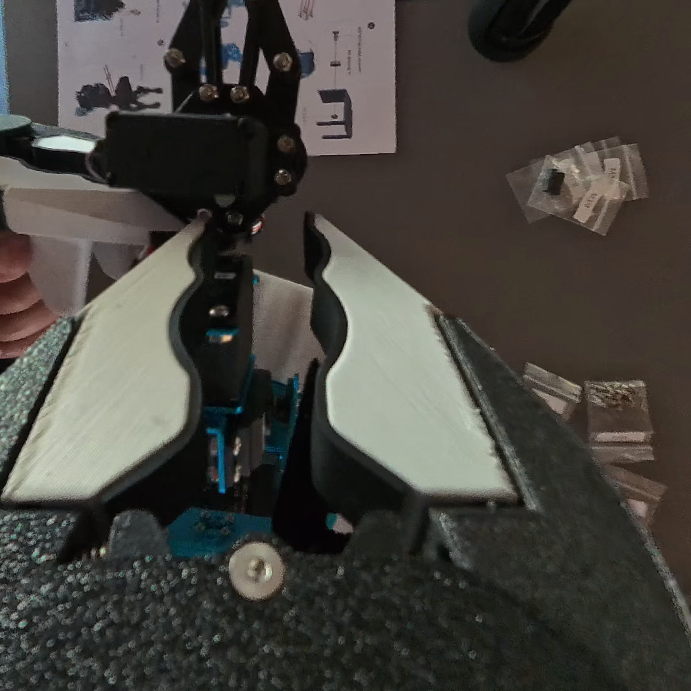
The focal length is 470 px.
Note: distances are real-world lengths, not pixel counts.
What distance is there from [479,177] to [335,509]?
1.123 ft

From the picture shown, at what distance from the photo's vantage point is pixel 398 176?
14.47 inches

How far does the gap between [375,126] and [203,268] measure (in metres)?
0.292

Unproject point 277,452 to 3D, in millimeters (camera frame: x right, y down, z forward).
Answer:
(-28, 40, 191)

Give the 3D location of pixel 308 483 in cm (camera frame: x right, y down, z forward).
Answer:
(-2.1, 6.7, 25.3)

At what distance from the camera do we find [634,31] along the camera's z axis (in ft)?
1.176

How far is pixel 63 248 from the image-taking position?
0.508 ft

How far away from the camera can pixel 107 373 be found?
0.077 meters

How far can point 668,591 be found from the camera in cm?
6.6

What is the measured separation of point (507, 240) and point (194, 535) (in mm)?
304

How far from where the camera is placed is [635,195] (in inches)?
14.75

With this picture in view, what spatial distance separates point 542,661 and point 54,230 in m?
0.160

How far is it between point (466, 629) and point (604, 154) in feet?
1.306

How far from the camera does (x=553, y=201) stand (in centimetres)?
36.7

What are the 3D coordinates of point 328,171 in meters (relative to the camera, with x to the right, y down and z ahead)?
(-0.014, -0.141, 0.365)

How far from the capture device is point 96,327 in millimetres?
85

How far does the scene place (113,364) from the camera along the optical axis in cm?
7.9
